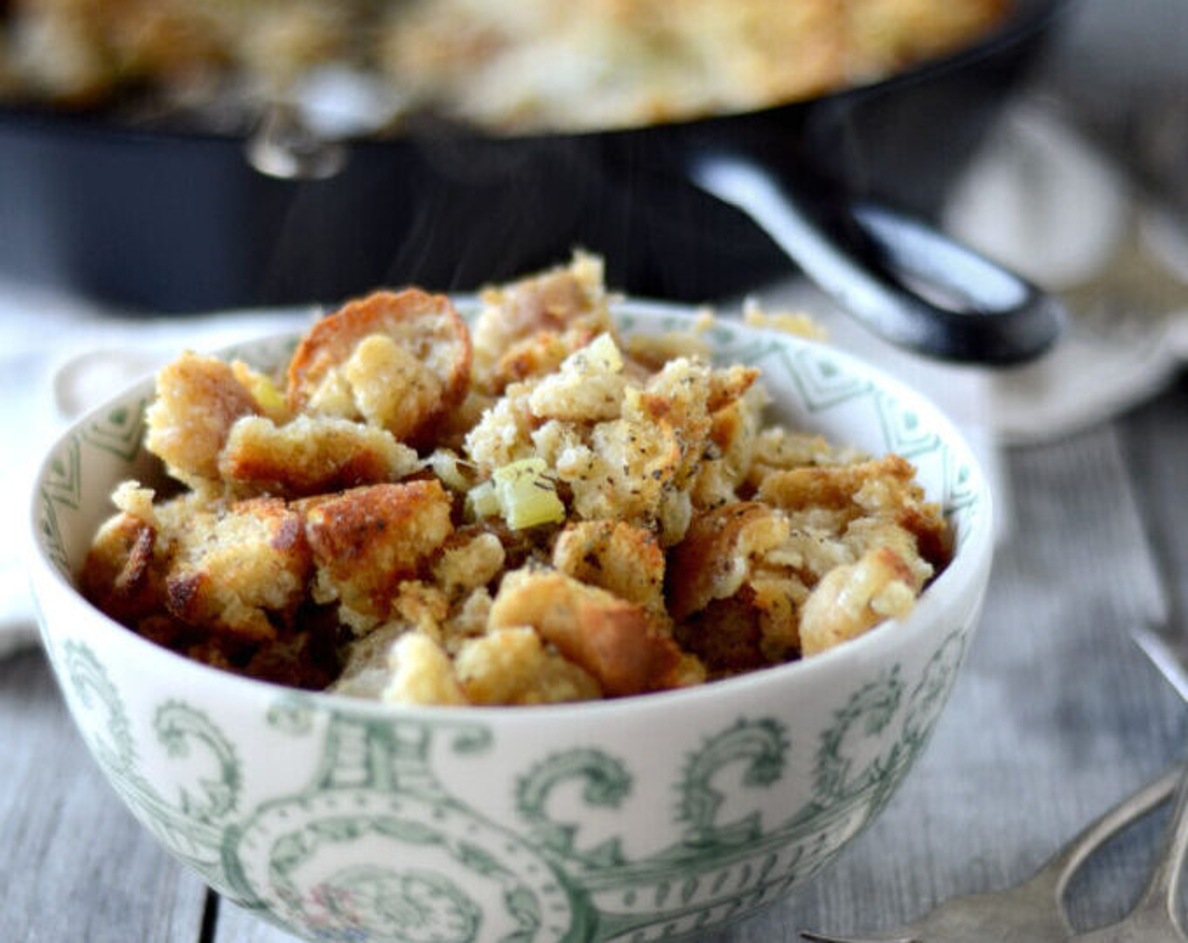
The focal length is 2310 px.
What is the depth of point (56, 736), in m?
0.471
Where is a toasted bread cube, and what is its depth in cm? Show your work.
Location: (311, 456)
Opposite edges: (221, 456), (416, 456)
Size in the image = 416 - 221 = 195 px
Actual size ≈ 3.2 cm
Depth = focal length * actual size / size in the image = 2310 * 3.2 / 195 = 37.9 cm
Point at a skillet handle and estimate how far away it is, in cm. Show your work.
Location: (891, 269)
Opposite edges: (692, 168), (1049, 346)
Size in the image = sqrt((1049 - 692)^2 + (346 - 168)^2) = 399 px
Actual size ≈ 7.7 cm
Depth = focal length * actual size / size in the image = 2310 * 7.7 / 399 = 44.6 cm
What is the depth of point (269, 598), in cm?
36.7
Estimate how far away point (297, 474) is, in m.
0.385
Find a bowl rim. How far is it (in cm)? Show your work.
Location: (668, 699)
Opposite edges: (32, 587), (989, 545)
Size in the image = sqrt((989 - 32)^2 + (587 - 545)^2) = 958 px
Actual size ≈ 14.6 cm
Depth = focal length * actual size / size in the image = 2310 * 14.6 / 958 = 35.2 cm
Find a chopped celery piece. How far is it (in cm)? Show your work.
Location: (528, 495)
Opposite edges: (505, 465), (547, 523)
Size in the image = sqrt((547 - 505)^2 + (523 - 465)^2) = 72 px
Actual size ≈ 1.1 cm
Depth = focal length * actual size / size in the image = 2310 * 1.1 / 72 = 35.3 cm
